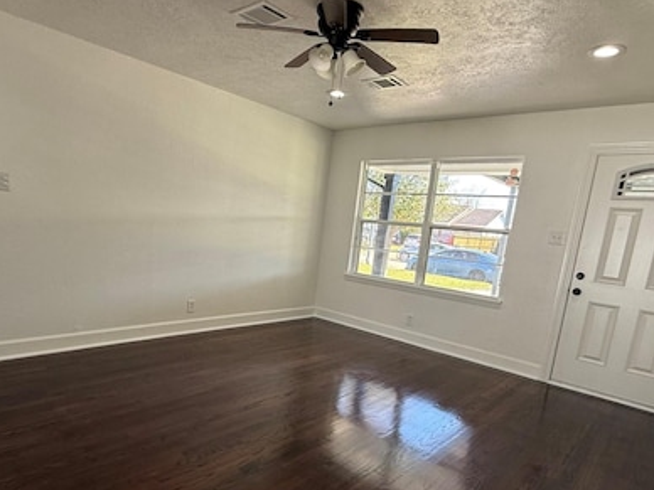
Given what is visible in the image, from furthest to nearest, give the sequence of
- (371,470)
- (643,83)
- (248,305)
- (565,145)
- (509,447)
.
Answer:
(248,305)
(565,145)
(643,83)
(509,447)
(371,470)

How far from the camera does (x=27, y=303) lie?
3363 millimetres

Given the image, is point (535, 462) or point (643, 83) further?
point (643, 83)

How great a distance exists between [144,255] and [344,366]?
227 centimetres

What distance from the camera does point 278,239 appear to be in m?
5.53

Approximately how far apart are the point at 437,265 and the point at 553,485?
305 cm

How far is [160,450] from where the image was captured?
2192 millimetres

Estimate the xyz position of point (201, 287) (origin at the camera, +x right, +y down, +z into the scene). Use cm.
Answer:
(-143, 51, 469)

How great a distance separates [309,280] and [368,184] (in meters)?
1.54

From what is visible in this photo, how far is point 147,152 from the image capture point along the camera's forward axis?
4.07 m

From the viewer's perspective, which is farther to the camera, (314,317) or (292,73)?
(314,317)

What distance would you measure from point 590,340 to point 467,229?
1.65 m

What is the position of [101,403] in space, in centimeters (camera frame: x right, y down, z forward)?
(-153, 109, 267)

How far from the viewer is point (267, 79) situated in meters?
4.16

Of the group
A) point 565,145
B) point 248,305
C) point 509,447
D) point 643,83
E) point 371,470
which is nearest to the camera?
point 371,470

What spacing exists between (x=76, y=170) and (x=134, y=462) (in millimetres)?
2588

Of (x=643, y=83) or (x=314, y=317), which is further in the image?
(x=314, y=317)

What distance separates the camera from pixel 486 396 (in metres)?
3.61

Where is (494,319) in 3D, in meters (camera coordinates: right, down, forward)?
(1.78, 0.84, 4.59)

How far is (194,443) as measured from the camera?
7.55 ft

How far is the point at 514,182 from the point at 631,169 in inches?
38.2

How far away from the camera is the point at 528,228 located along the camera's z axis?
4.50m

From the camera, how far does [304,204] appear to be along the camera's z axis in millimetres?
5821
